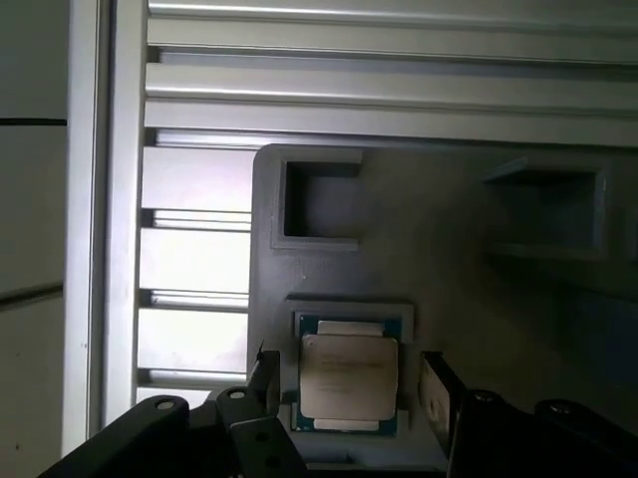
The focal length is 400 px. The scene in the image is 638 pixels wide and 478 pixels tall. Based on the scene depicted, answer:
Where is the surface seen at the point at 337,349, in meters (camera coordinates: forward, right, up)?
(0.171, 0.008, -0.046)

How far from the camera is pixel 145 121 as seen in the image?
191mm

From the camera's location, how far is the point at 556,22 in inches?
7.34

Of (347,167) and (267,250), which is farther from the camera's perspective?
(267,250)

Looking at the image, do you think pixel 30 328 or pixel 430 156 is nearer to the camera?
pixel 430 156

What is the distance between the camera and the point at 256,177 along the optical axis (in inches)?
7.32

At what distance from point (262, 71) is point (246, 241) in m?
0.083

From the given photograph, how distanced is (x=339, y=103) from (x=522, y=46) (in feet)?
0.302

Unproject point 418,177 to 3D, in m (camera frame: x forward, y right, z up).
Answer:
(0.184, 0.046, 0.031)

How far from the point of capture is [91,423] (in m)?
0.195

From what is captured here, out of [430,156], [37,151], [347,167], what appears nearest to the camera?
[347,167]

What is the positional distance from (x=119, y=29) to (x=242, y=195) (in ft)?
0.329

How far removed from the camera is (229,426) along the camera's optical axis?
0.092 meters

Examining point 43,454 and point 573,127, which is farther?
point 43,454

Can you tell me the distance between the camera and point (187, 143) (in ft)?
0.632

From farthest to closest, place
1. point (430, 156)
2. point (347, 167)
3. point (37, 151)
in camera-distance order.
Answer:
point (37, 151) → point (430, 156) → point (347, 167)

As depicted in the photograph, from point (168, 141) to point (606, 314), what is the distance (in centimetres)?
20.4

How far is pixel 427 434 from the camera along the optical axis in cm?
18.8

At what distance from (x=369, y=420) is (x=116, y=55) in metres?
0.209

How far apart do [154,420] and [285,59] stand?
16.5cm

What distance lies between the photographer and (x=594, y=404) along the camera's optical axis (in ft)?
0.612

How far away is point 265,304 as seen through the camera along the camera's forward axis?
18.5 centimetres

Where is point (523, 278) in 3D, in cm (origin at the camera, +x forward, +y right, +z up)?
(18.4, 9.6, -1.6)
